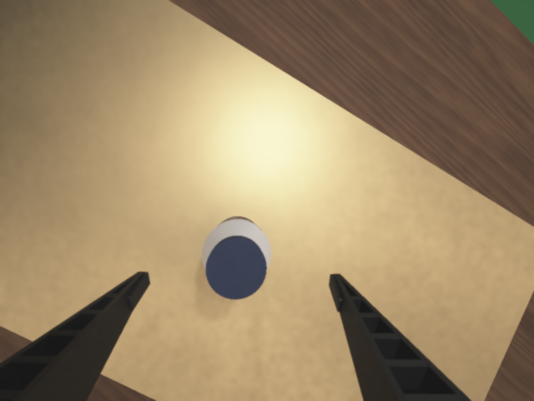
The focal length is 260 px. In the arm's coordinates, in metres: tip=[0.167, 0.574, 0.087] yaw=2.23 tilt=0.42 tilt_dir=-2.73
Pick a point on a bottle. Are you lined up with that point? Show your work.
Bottle: at (236, 258)
Where the gripper would land: (239, 264)
Error right in the picture ~ -0.001 m
Error up in the picture ~ 0.002 m
Picture right, in the arm's axes = (cos(yaw), sin(yaw)) = (cos(2.23), sin(2.23)) = (-0.612, 0.790)
Picture up, in the arm's axes = (-sin(yaw), cos(yaw)) = (-0.790, -0.612)
Move = error right * picture right + error up * picture up = -0.001 * (-0.612, 0.790) + 0.002 * (-0.790, -0.612) = (-0.001, -0.002) m
Goal = tip + move = (0.167, 0.574) + (-0.001, -0.002) = (0.166, 0.572) m
Distance to move = sqrt((-0.001)**2 + (-0.002)**2) = 0.002 m
Lined up (within 0.02 m)? 0.002 < 0.02, so yes
